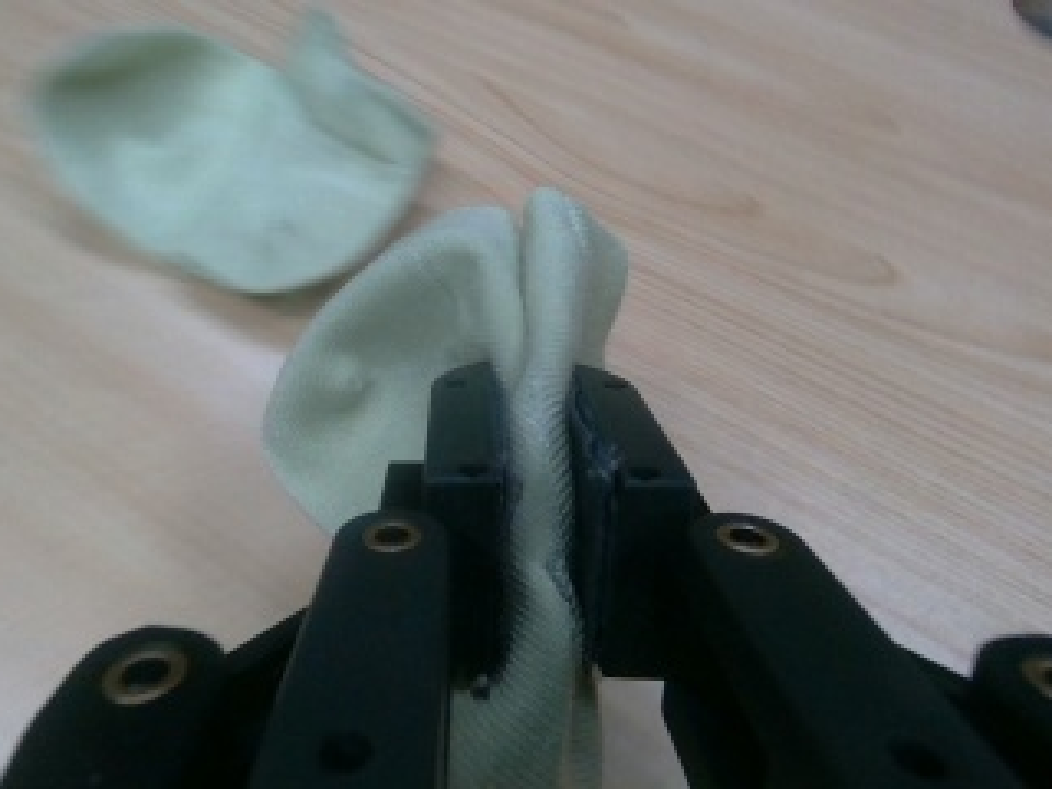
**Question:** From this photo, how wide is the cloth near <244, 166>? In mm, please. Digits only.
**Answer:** 102

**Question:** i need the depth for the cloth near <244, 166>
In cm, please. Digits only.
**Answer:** 19.6

